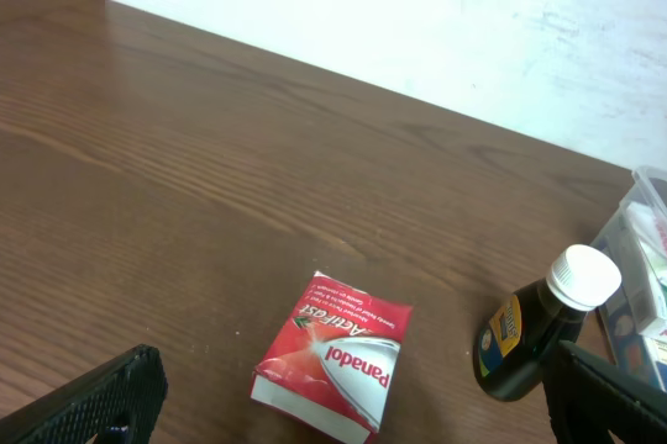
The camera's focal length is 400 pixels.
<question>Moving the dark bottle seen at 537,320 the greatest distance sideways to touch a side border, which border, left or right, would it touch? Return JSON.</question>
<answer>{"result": "left"}</answer>
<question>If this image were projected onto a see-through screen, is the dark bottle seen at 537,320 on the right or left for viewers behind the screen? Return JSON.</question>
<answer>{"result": "left"}</answer>
